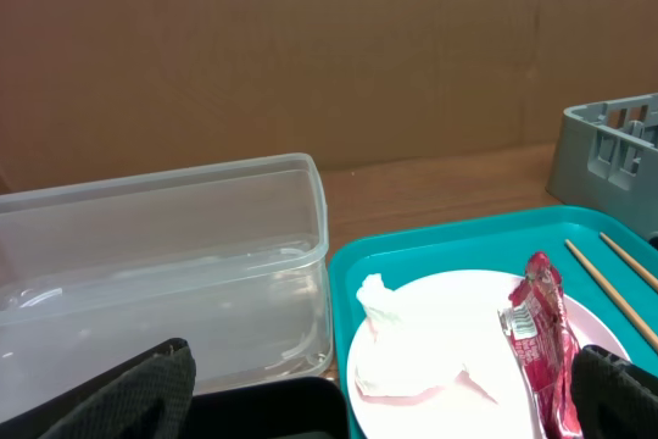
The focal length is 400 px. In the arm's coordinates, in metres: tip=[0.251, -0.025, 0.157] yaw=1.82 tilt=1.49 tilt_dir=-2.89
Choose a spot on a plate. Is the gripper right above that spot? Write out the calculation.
Plate: pixel (452, 412)
Going straight down, the gripper lands: below the picture
Gap right in the picture ≈ 0.036 m
Gap up in the picture ≈ 0.091 m
Picture right, in the arm's axes = (cos(yaw), sin(yaw)) = (cos(1.82), sin(1.82)) = (-0.247, 0.969)
Picture up, in the arm's axes = (-sin(yaw), cos(yaw)) = (-0.969, -0.247)
Move = gap right × picture right + gap up × picture up = 0.036 × (-0.247, 0.969) + 0.091 × (-0.969, -0.247) = (-0.097, 0.012) m
Goal = tip + move = (0.251, -0.025) + (-0.097, 0.012) = (0.154, -0.013) m
Length of the move = √((-0.097)² + 0.012²) = 0.098 m
Lined up (within 0.02 m)? 0.098 ≥ 0.02, so no
